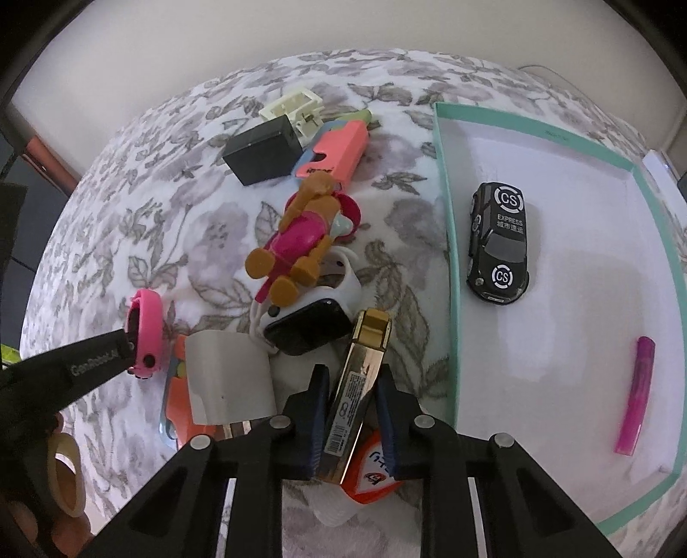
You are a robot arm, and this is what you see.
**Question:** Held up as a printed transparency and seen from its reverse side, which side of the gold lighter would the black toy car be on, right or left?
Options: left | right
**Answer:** left

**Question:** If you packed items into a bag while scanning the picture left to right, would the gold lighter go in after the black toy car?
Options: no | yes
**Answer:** no

